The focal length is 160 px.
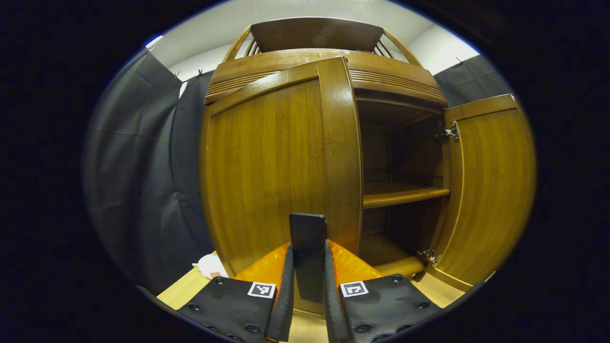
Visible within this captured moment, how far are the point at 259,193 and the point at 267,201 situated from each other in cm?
1.7

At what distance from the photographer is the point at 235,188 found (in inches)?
8.05

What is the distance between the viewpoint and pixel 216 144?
222mm

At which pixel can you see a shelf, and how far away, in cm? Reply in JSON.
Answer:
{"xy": [405, 194], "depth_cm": 26.9}

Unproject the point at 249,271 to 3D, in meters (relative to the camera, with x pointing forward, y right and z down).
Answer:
(0.081, -0.038, 0.077)

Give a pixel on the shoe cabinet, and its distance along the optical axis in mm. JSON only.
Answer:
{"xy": [391, 81], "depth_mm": 221}

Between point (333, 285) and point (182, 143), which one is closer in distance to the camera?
point (333, 285)

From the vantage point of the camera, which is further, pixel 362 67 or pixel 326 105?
pixel 362 67

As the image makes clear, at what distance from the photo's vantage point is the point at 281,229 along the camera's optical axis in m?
0.175

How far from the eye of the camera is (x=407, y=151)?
43.1cm

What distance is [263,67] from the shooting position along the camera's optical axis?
0.757 ft

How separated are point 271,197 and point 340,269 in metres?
0.123

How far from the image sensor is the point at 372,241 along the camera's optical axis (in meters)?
0.520

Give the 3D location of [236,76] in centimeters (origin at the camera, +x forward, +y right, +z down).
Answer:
(23.3, -14.3, -23.5)

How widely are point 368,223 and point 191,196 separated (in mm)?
1010

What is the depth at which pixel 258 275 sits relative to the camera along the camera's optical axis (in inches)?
3.05

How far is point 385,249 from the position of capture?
0.435 meters

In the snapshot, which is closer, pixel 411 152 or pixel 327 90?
pixel 327 90

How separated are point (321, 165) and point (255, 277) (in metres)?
0.121
